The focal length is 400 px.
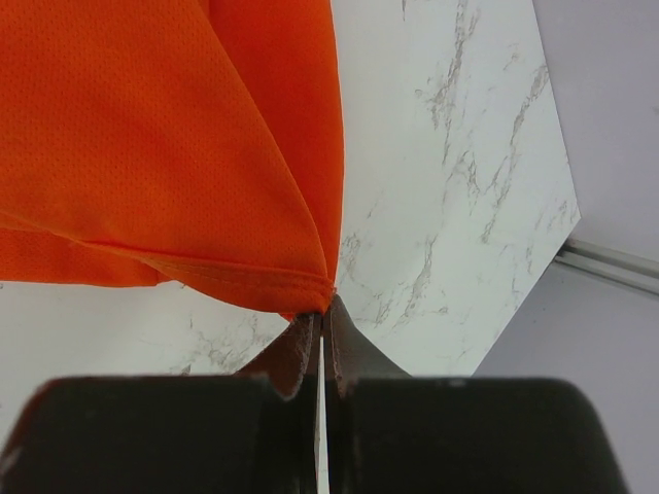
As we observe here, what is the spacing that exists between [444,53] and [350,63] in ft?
0.250

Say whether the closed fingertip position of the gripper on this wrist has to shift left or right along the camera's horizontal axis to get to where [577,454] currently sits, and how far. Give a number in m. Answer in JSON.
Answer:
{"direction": "right", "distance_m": 0.020}

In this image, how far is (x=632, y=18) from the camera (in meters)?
0.257

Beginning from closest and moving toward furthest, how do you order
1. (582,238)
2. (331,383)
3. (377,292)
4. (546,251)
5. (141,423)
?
(141,423)
(331,383)
(377,292)
(546,251)
(582,238)

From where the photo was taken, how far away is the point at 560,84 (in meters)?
0.329

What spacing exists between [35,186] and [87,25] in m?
0.053

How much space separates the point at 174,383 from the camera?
0.110 feet

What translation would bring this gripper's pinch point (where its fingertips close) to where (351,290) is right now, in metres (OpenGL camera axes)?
(0.018, -0.008, -0.123)

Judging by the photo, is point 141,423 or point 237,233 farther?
point 237,233

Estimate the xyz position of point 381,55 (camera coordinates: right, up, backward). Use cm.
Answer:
(3.1, 11.0, -22.8)

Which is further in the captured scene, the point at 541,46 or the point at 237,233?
the point at 541,46

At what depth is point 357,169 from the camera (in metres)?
0.244

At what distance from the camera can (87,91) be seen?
125 mm

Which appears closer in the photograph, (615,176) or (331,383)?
(331,383)

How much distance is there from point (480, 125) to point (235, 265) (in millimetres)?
237

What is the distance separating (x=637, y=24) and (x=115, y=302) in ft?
1.155

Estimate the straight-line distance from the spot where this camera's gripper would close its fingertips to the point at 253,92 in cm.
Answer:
8.7

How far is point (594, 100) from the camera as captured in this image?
0.320 meters

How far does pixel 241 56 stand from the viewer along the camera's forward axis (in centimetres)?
15.8

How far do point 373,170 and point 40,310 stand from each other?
0.612 feet

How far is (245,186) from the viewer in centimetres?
13.7

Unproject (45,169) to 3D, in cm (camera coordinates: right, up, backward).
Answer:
(-8.7, 2.4, -12.3)

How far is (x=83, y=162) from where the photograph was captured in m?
0.126

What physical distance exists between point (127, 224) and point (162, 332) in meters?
0.090

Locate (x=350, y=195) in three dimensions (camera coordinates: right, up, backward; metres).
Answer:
(0.014, 0.032, -0.246)

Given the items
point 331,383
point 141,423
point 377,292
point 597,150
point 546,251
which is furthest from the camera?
point 546,251

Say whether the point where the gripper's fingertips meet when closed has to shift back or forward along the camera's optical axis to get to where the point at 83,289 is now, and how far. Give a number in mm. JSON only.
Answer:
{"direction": "forward", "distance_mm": 26}
